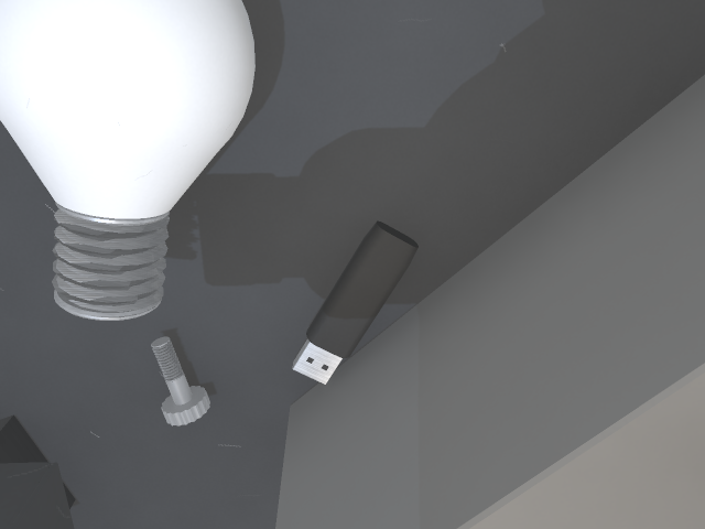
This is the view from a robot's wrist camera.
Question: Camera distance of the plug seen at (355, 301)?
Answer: Roughly 168 millimetres

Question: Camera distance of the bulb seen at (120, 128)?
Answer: Roughly 105 millimetres

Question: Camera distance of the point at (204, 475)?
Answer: Roughly 202 millimetres

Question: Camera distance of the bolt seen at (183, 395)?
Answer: Roughly 178 millimetres

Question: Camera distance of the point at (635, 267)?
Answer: Roughly 118 millimetres

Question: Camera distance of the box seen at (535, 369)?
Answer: Roughly 117 millimetres

